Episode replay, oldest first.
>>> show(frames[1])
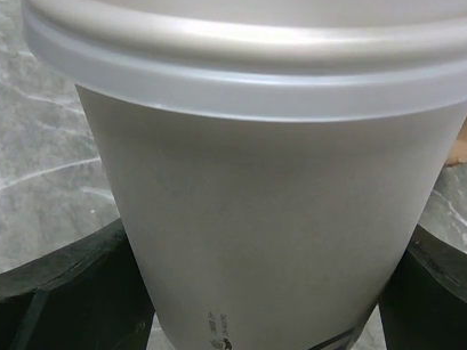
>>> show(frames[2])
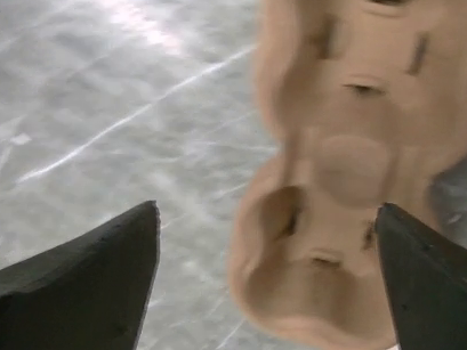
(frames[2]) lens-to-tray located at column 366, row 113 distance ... 9 in.
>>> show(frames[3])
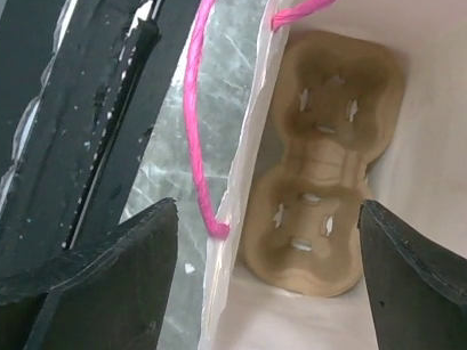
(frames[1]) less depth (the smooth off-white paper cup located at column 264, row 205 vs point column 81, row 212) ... The smooth off-white paper cup located at column 264, row 205.
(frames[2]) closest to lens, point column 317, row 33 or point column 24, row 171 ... Point column 317, row 33.
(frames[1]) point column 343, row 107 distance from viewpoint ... 2 in.
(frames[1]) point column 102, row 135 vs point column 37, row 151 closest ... Point column 102, row 135.
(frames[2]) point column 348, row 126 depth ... 8 in.
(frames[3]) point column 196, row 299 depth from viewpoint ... 16 in.
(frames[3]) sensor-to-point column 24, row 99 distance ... 16 in.
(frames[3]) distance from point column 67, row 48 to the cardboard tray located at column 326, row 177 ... 10 in.
